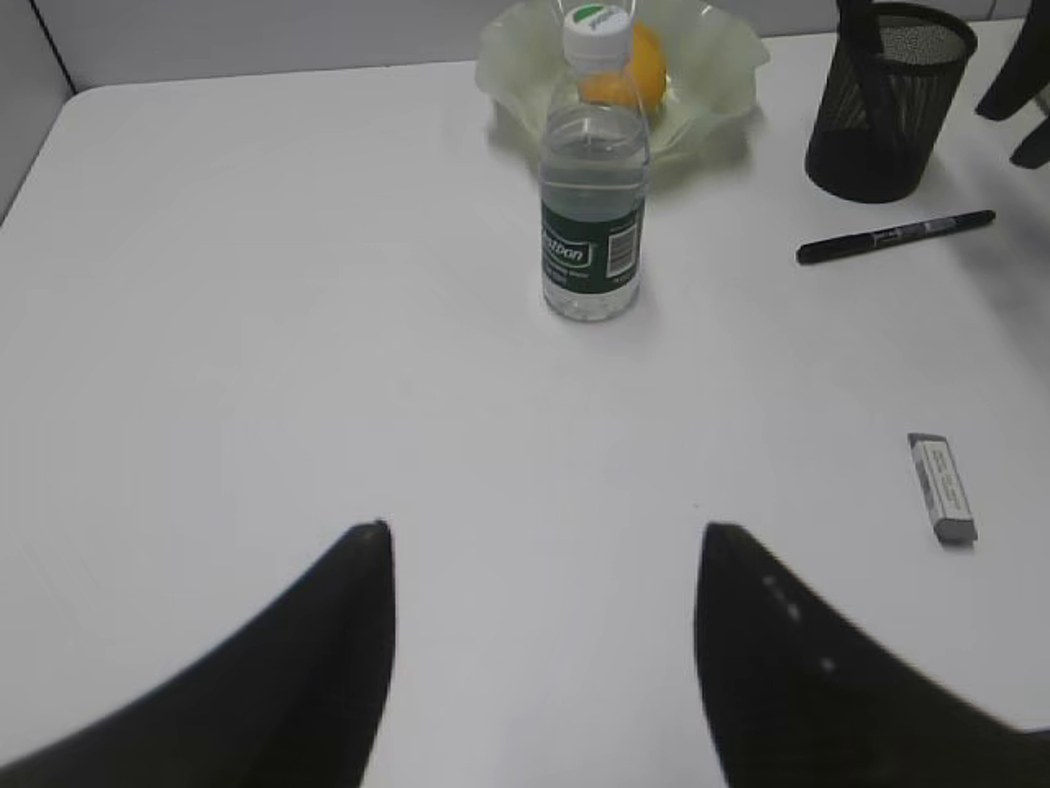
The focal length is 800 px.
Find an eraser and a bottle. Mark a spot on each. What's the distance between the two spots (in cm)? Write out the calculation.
Eraser: at (935, 463), depth ≈ 39.8 cm
Bottle: at (596, 135), depth ≈ 39.8 cm
Difference across the image ≈ 23.1 cm
Depth difference = 39.8 - 39.8 = 0.0 cm
Distance = √(difference across the image² + depth difference²) = √(23.1² + 0.0²) = 23.1 cm
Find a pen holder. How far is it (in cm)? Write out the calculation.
Position in the image: (888, 99)
Edges: (828, 77), (940, 124)
Size in the image = √((940 - 828)² + (124 - 77)²) = 121 px
Actual size ≈ 7.4 cm
Depth = focal length · actual size / size in the image = 800 · 7.4 / 121 = 48.9 cm
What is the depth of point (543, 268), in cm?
46.9
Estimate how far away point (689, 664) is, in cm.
34.3
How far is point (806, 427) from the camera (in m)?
0.42
